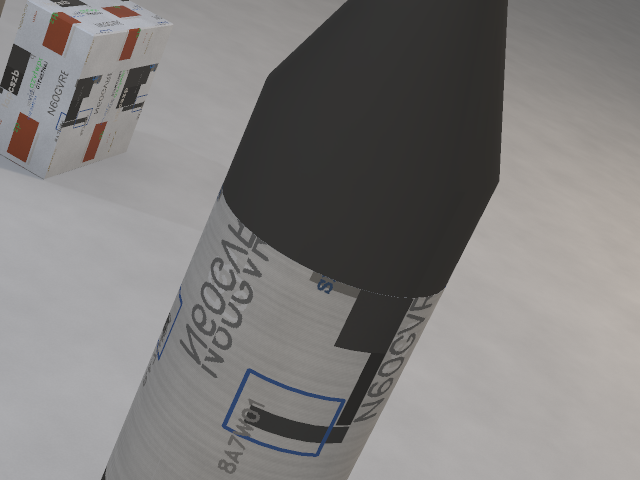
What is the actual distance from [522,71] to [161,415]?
1275mm

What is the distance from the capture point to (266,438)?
13.87 inches

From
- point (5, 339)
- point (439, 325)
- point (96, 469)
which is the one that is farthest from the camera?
point (439, 325)

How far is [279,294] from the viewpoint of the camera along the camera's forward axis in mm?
336

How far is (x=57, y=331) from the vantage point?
0.540 metres

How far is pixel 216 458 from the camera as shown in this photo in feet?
1.171

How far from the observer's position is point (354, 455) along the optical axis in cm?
37.5

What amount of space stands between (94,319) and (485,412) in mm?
220

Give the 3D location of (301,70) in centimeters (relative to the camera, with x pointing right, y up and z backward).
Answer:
(-0.5, 4.8, -33.3)

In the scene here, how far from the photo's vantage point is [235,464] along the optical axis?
356 millimetres

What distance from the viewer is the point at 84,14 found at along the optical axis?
67.0 cm

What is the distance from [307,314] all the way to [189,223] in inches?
14.86

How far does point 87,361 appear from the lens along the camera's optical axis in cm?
52.8

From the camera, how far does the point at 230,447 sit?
354 millimetres

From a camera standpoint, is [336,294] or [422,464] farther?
[422,464]

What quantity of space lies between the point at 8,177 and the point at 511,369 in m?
0.313

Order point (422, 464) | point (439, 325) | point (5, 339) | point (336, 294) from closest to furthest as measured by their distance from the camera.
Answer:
point (336, 294) < point (5, 339) < point (422, 464) < point (439, 325)

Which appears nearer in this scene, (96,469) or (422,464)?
(96,469)

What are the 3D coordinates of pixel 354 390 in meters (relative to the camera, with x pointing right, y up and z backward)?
(0.010, -0.045, -0.352)

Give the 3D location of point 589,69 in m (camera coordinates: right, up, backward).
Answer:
(0.412, 0.261, -1.806)

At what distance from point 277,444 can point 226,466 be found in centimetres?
1.7

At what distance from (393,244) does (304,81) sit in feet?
0.170
